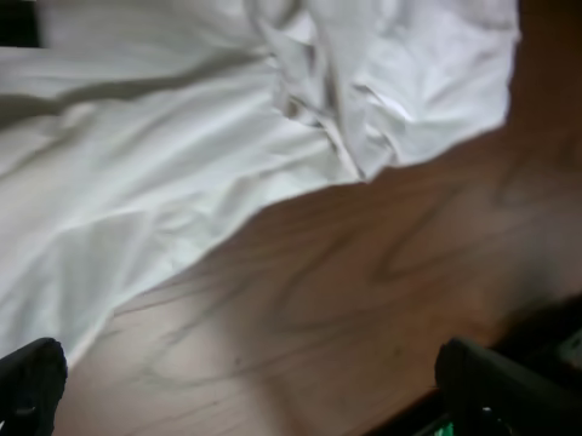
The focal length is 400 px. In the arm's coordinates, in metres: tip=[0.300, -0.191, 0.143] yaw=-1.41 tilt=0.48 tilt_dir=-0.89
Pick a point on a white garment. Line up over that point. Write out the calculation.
White garment: pixel (70, 162)
Spot straight below the gripper: (149, 231)
Gap right in the image ≈ -0.036 m
Gap up in the image ≈ 0.039 m
Image right, in the arm's axes = (cos(yaw), sin(yaw)) = (cos(-1.41), sin(-1.41)) = (0.160, -0.987)
Image up, in the arm's axes = (-sin(yaw), cos(yaw)) = (0.987, 0.160)
Move = gap right · image right + gap up · image up = -0.036 · (0.160, -0.987) + 0.039 · (0.987, 0.160) = (0.033, 0.042) m
Goal = tip + move = (0.300, -0.191) + (0.033, 0.042) = (0.333, -0.149) m
Distance to move = √(0.033² + 0.042²) = 0.053 m
Already lined up (within 0.02 m)? 0.053 ≥ 0.02, so no
